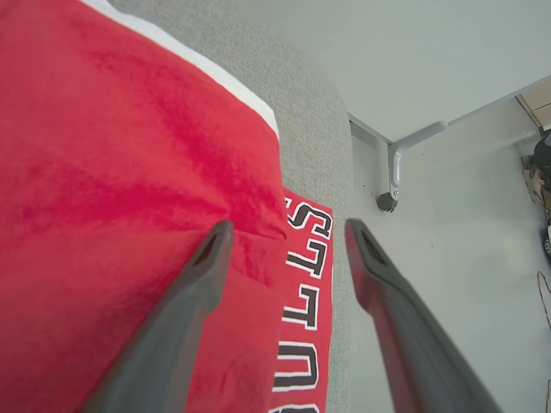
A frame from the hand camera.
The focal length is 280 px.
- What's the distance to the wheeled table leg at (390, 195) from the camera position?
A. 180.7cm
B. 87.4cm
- B
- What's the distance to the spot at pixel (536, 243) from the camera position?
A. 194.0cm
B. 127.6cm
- A
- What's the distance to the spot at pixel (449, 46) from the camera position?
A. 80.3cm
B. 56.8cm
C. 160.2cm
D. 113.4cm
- B
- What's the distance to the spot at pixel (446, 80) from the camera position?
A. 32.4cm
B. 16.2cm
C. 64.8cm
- C
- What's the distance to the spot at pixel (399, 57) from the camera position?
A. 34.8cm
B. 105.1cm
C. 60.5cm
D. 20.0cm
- C
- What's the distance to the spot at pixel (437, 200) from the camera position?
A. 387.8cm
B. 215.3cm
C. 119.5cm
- C
